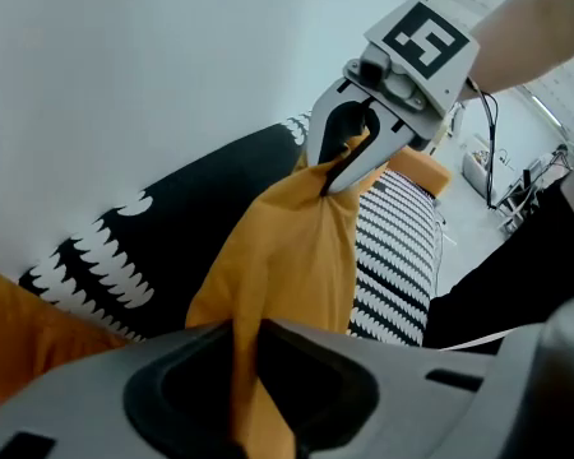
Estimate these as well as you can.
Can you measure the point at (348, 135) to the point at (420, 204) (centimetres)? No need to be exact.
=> 94
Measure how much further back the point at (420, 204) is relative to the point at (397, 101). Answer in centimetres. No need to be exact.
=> 77
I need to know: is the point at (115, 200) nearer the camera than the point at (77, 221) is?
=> no
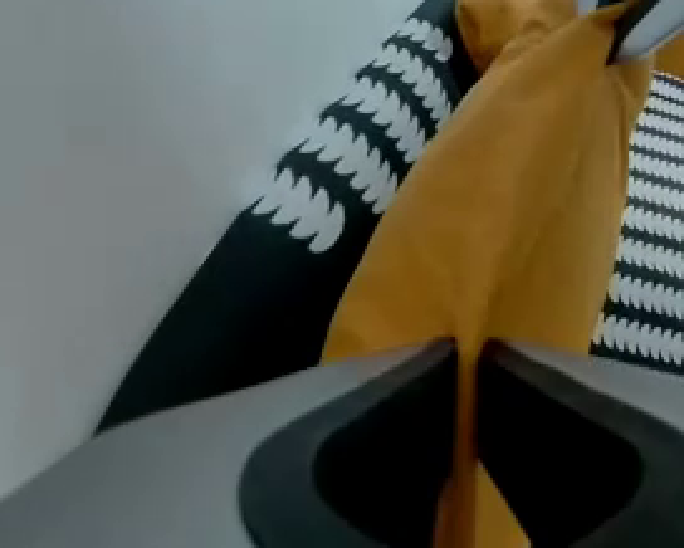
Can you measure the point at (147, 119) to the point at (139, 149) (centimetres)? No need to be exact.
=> 2
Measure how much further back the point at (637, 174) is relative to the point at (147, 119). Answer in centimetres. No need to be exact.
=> 30
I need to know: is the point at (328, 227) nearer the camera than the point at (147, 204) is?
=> no
